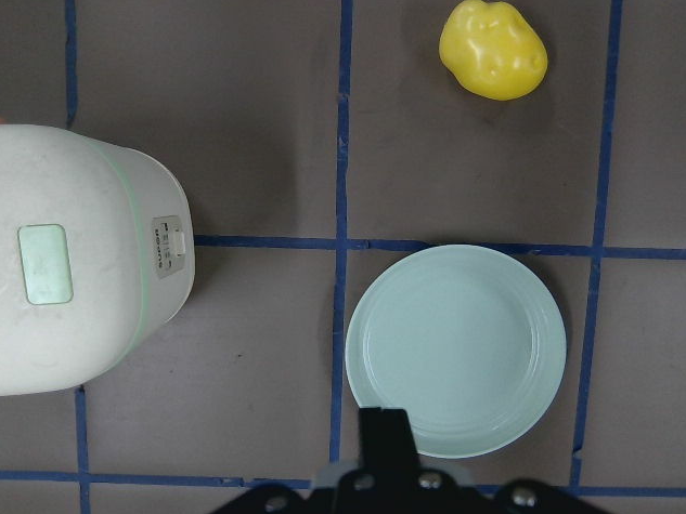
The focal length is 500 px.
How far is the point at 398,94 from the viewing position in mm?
450

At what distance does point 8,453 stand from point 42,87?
1.172 feet

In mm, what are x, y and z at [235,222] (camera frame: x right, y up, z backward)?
(-100, 32, -467)

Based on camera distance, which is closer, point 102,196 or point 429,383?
point 102,196

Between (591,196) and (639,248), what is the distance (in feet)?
0.23

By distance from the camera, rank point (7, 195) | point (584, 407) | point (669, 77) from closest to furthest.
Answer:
point (7, 195)
point (669, 77)
point (584, 407)

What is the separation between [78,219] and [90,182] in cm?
2.2

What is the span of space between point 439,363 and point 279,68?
0.31m

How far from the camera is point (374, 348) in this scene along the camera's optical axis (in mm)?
469

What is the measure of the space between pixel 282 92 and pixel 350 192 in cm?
10.8

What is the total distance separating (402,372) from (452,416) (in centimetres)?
6.5

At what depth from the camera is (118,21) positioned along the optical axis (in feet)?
1.46

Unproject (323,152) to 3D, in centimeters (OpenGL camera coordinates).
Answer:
(-1.8, 9.6, -45.8)

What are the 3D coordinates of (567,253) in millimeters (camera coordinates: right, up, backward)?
(211, 3, -467)

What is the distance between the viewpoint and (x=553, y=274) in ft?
1.54

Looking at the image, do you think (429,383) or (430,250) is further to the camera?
(429,383)

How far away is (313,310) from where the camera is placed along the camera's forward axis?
47.7 centimetres

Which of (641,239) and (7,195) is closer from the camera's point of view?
(7,195)

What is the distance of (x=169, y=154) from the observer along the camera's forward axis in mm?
459

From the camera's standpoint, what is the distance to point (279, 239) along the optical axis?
469 millimetres

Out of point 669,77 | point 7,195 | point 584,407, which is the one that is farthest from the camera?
point 584,407

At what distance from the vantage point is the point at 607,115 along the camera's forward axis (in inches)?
17.72

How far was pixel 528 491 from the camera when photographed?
10.6cm
